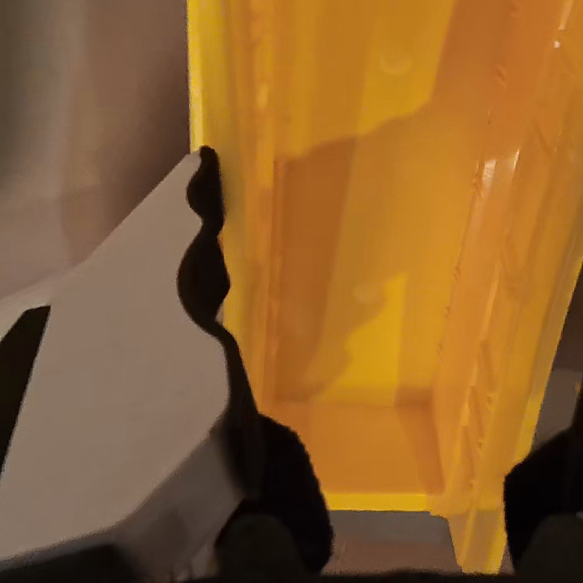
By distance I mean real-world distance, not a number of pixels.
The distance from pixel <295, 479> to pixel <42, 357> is five inches.
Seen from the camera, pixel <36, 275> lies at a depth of thirteen inches.
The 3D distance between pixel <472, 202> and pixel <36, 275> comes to nine inches.
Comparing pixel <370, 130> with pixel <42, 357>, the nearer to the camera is pixel <42, 357>.
